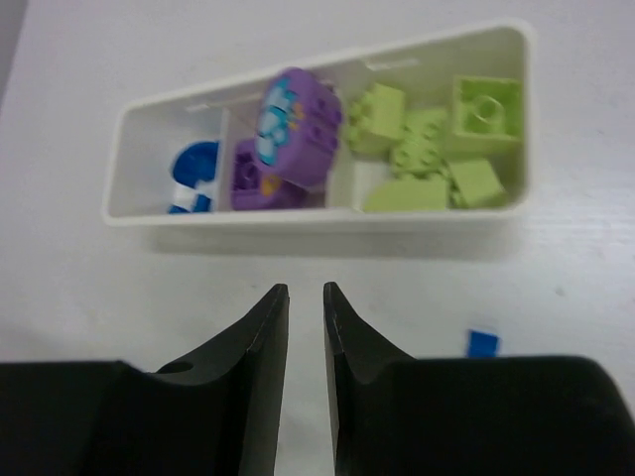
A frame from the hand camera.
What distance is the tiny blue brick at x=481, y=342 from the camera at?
21.6 cm

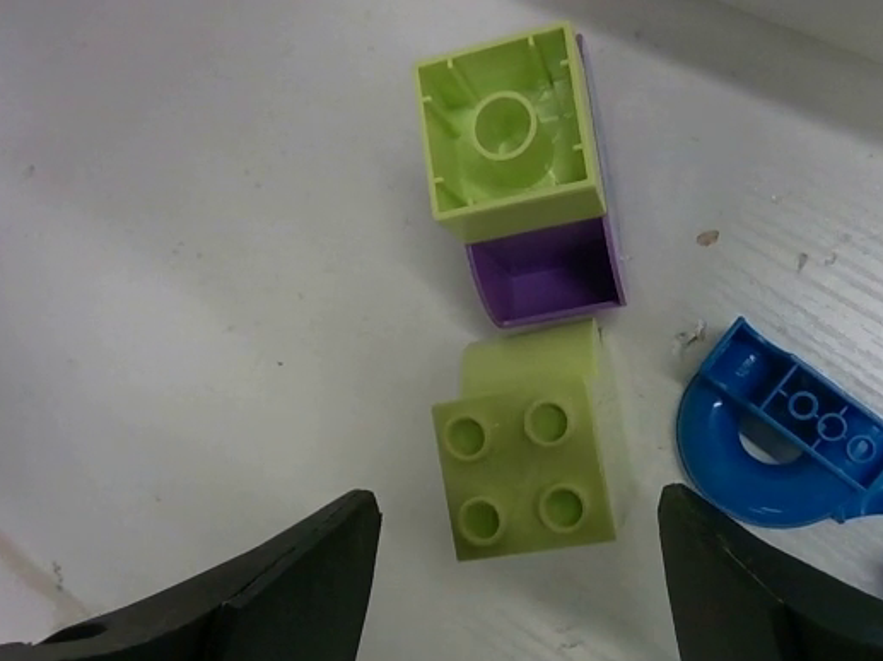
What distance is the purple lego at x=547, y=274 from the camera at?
17.3 cm

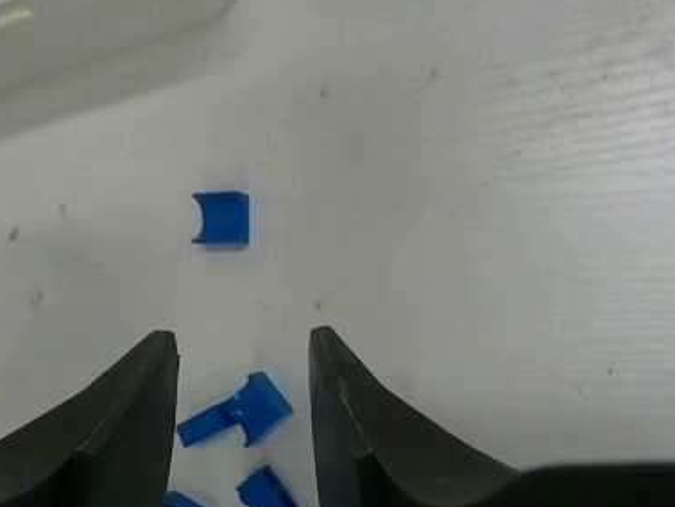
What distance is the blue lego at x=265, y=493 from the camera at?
20.8 cm

